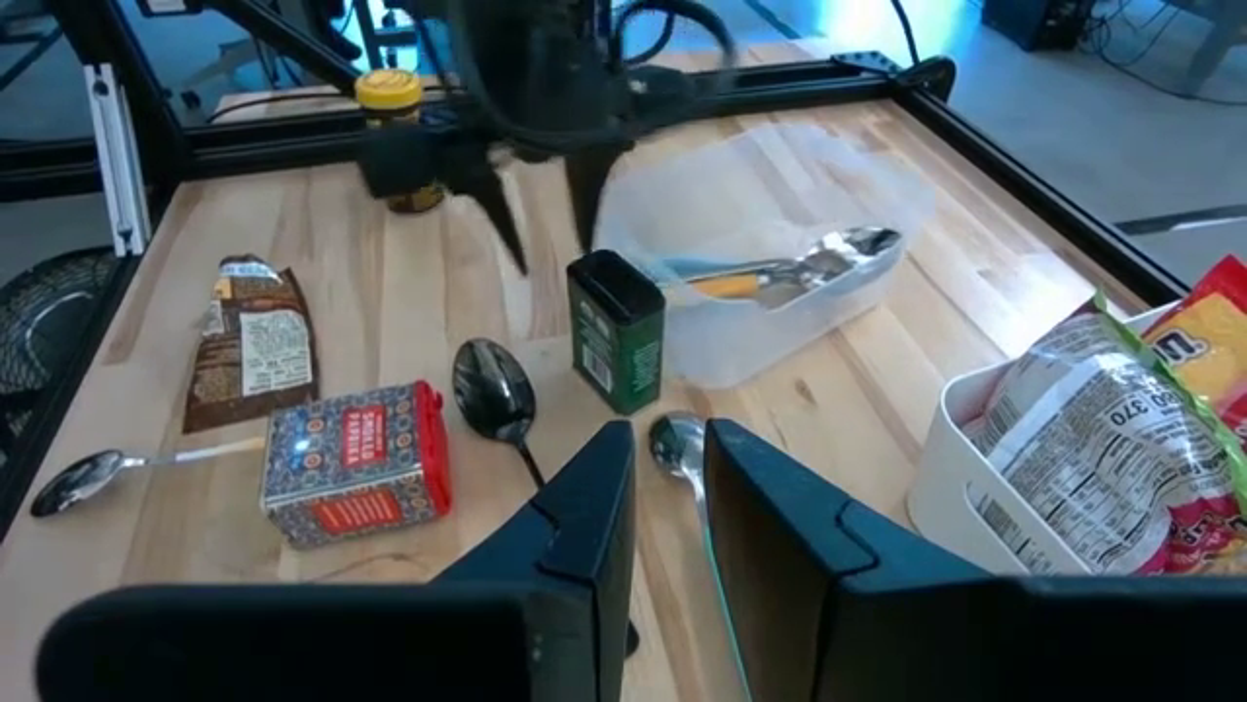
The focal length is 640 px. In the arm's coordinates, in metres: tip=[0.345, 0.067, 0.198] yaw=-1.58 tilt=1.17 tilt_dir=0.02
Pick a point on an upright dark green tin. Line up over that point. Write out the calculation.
Upright dark green tin: at (622, 334)
Where the gripper would land: below the picture
Error right in the picture ≈ -0.019 m
Error up in the picture ≈ 0.178 m
Picture right, in the arm's axes = (cos(yaw), sin(yaw)) = (cos(-1.58), sin(-1.58)) = (-0.009, -1.000)
Picture up, in the arm's axes = (-sin(yaw), cos(yaw)) = (1.000, -0.009)
Move = error right · picture right + error up · picture up = -0.019 · (-0.009, -1.000) + 0.178 · (1.000, -0.009) = (0.178, 0.017) m
Goal = tip + move = (0.345, 0.067) + (0.178, 0.017) = (0.523, 0.084) m
Distance to move = √(0.178² + 0.017²) = 0.179 m
Lined up before moving (within 0.02 m)? 0.179 ≥ 0.02, so no
